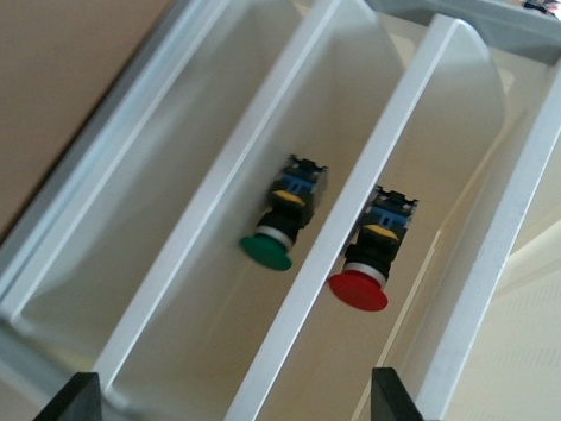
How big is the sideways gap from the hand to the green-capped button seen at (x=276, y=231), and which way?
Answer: right by 1.6 centimetres
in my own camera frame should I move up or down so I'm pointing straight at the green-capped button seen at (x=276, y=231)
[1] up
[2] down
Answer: [1] up
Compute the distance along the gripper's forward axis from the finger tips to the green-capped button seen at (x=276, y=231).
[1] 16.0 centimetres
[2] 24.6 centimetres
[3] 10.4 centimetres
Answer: [1] 16.0 centimetres
